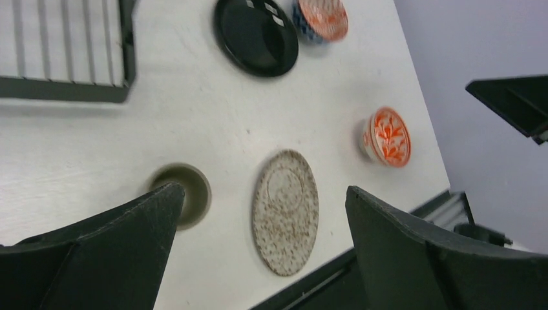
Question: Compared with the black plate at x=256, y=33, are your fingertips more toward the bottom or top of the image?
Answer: The fingertips are closer to the bottom edge than the black plate at x=256, y=33.

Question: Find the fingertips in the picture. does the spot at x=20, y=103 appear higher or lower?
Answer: The spot at x=20, y=103 is higher in the picture.

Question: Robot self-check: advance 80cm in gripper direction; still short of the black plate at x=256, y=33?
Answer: no

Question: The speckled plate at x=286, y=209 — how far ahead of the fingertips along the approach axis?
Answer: That'd be 11.7cm.

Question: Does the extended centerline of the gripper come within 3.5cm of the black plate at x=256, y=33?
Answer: no

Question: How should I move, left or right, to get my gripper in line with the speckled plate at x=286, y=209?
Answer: I'm going with right.

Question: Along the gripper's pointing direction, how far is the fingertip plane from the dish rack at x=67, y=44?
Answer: That'd be 18.4cm.

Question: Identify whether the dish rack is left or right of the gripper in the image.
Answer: Pretty sure it's left.

